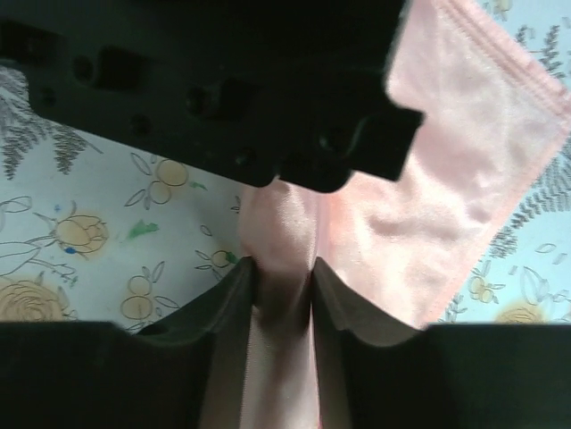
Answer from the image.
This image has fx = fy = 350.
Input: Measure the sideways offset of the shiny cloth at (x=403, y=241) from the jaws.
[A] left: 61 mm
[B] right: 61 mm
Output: B
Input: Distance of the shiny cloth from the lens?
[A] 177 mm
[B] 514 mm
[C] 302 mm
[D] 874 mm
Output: A
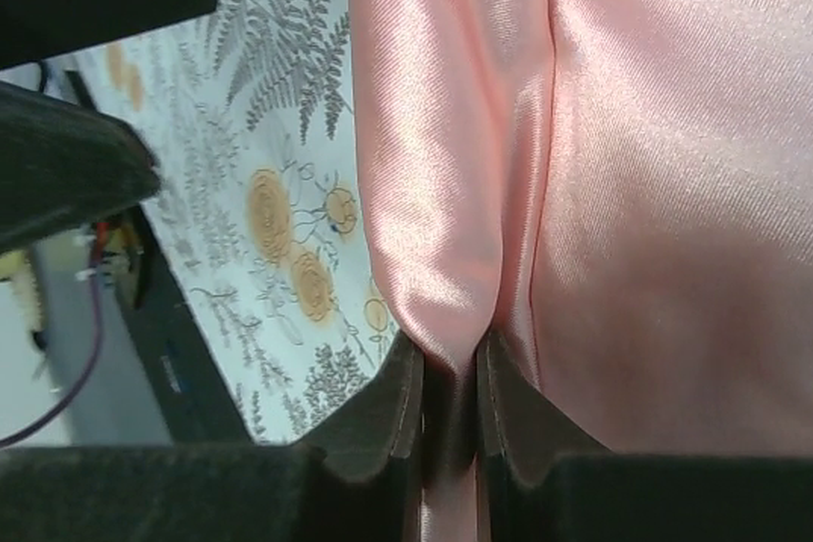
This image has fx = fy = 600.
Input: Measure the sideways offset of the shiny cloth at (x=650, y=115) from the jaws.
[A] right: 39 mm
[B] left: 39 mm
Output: A
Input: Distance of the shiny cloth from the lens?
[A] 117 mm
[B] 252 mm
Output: A
